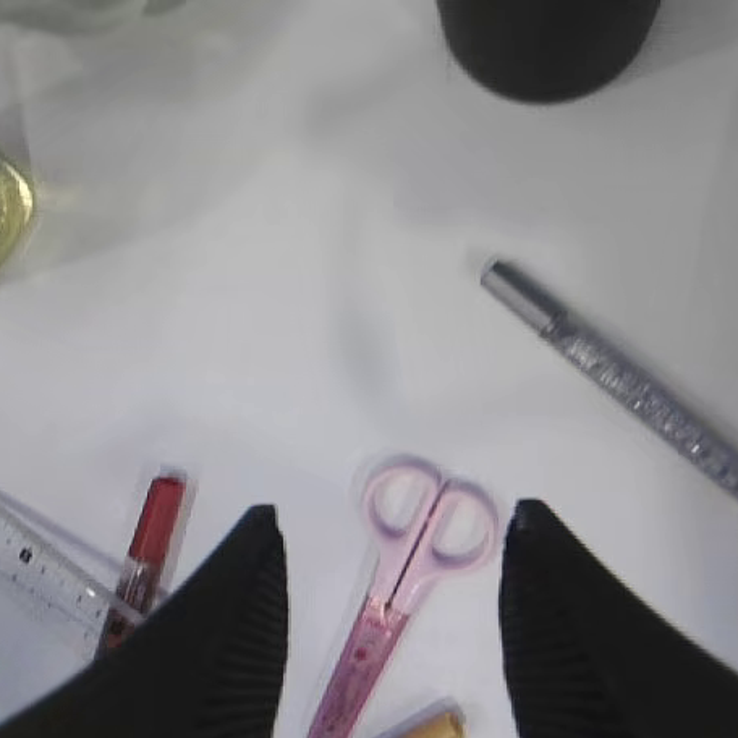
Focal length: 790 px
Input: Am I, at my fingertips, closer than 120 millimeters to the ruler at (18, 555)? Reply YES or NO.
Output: NO
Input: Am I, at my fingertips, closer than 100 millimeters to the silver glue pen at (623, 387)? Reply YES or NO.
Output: NO
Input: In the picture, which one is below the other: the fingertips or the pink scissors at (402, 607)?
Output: the pink scissors at (402, 607)
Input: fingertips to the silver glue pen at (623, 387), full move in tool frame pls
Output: right: 88 millimeters / down: 57 millimeters / forward: 158 millimeters
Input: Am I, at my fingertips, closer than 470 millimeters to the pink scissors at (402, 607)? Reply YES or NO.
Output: YES
